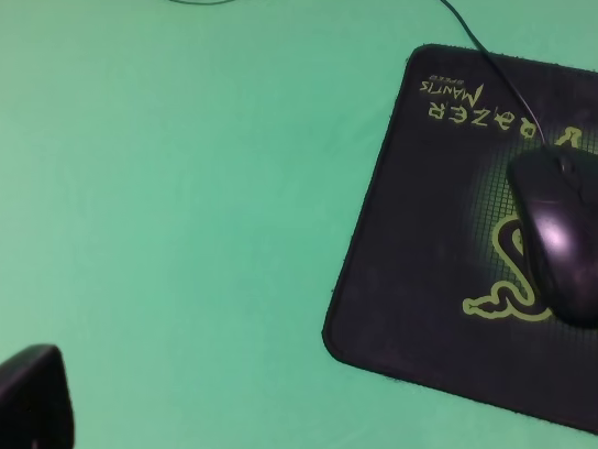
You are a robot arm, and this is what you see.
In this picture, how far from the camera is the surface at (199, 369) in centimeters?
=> 36.6cm
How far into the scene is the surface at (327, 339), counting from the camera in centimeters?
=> 36.9cm
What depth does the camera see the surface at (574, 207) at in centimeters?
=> 36.3cm
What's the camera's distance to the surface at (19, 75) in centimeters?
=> 49.0cm
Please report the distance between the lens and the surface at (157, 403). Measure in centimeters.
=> 35.8cm
